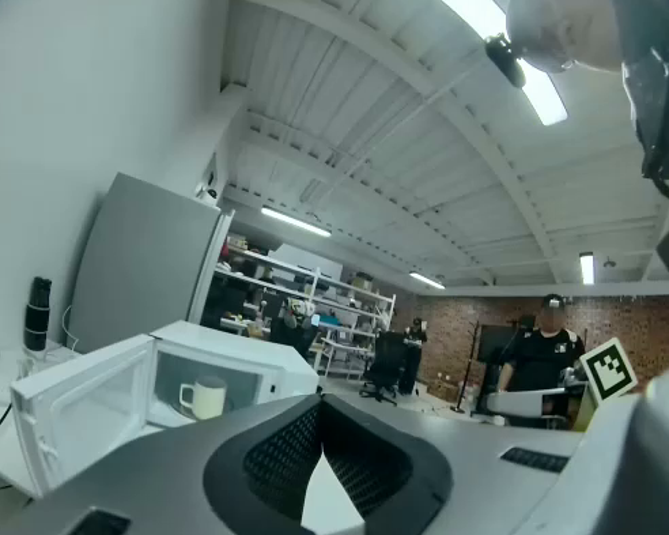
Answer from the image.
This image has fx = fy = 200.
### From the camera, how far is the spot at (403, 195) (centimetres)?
265.2

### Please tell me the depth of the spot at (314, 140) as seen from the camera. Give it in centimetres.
209.5

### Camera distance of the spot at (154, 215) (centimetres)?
65.5

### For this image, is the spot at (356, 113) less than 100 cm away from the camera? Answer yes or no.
No

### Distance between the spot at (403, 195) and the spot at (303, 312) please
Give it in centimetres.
198.5

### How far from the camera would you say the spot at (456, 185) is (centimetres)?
215.3

